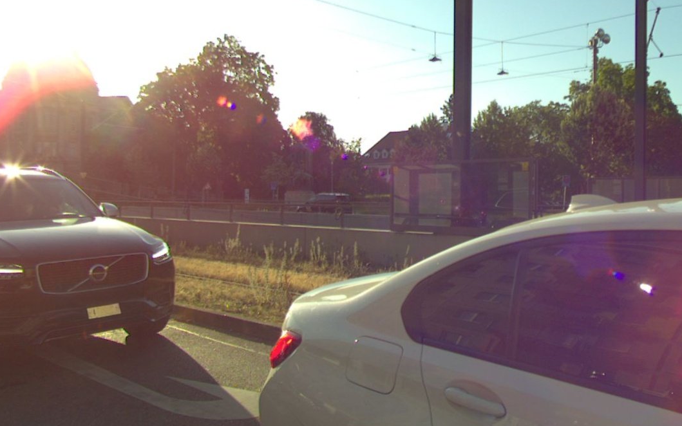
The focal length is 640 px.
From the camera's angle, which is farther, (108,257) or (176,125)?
(176,125)

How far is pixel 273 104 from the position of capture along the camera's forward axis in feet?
258

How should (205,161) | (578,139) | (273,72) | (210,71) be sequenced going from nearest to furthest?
(578,139) < (205,161) < (210,71) < (273,72)

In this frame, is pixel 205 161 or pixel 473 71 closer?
pixel 473 71

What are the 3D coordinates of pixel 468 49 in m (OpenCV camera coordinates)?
(2.20, -2.73, 10.76)

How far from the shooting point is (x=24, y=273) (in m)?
5.47

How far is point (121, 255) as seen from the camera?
587 cm

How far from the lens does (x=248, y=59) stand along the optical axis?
7732 centimetres

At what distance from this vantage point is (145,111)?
3261 inches

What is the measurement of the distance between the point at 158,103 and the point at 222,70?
1206 cm

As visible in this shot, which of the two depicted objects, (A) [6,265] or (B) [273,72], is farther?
(B) [273,72]

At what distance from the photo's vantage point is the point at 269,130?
242 feet

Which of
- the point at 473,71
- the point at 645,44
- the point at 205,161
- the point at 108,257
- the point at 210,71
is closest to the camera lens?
the point at 108,257

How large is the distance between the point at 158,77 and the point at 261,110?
15367mm

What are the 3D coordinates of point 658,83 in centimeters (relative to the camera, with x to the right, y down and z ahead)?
(3647, -1438, 6960)

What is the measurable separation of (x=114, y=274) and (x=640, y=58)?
14704 millimetres

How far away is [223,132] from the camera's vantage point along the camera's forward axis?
71.0 m

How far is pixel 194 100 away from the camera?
254 feet

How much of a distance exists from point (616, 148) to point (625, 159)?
0.86 metres

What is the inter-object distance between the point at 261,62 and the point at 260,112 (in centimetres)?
945

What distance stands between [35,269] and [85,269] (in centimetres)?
36

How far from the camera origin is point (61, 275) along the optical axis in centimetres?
567

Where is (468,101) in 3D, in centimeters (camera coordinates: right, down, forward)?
(217, -185, 1071)
